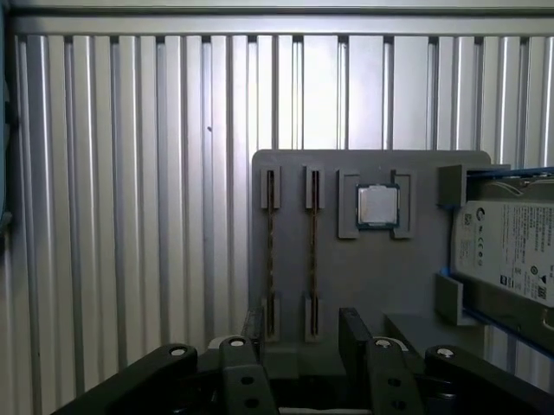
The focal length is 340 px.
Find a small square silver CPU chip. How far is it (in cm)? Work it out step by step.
Position in the image: (377, 199)
Opposite edges: (377, 184), (377, 228)
Span in pixels = 228 - 184 = 44 px
True span ~ 3.7 cm
Distance from the camera = focal length * true span / span in pixels = 340 * 3.7 / 44 = 28.6 cm
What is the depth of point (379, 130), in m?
0.297
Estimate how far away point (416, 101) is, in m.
0.296
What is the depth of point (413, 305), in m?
0.299
